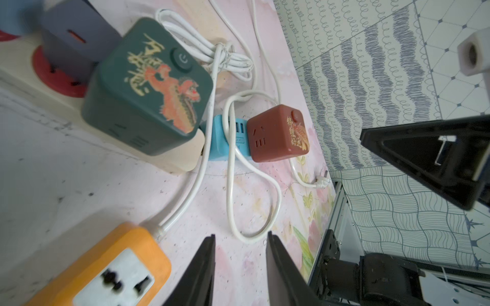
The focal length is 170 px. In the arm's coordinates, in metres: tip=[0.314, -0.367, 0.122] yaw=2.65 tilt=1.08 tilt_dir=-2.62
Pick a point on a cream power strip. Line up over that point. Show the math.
Cream power strip: pixel (67, 107)
Going straight down, the gripper lands at: (163, 236)
Gap right in the picture ≈ -0.090 m
Gap up in the picture ≈ 0.080 m
Picture right, in the arm's axes = (cos(yaw), sin(yaw)) = (cos(2.65), sin(2.65)) = (-0.882, 0.472)
Picture up, in the arm's axes = (-sin(yaw), cos(yaw)) = (-0.472, -0.882)
Move = gap right × picture right + gap up × picture up = -0.090 × (-0.882, 0.472) + 0.080 × (-0.472, -0.882) = (0.042, -0.113) m
Goal = tip + move = (0.314, -0.367) + (0.042, -0.113) = (0.356, -0.480) m
Length of the move = √(0.042² + (-0.113)²) = 0.121 m
Lined up already (within 0.02 m)? 0.121 ≥ 0.02, so no
